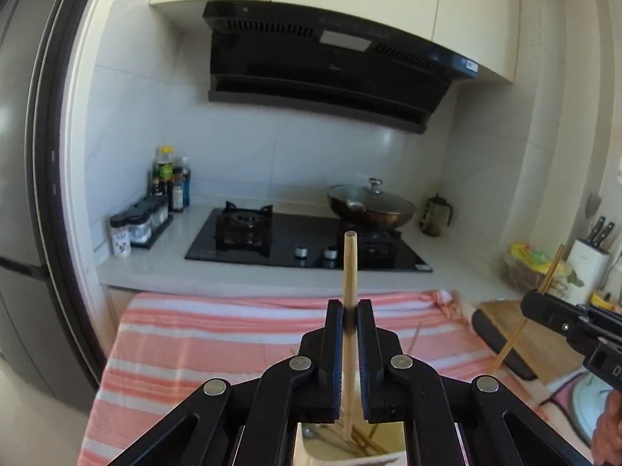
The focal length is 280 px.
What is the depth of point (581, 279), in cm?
68.7
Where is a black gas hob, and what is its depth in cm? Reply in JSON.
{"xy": [238, 237], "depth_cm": 81.0}
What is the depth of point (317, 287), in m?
0.672
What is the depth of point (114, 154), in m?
0.538
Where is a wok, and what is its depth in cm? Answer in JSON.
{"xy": [362, 206], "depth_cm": 79.7}
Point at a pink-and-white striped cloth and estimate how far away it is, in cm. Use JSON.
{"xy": [173, 344], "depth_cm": 44.6}
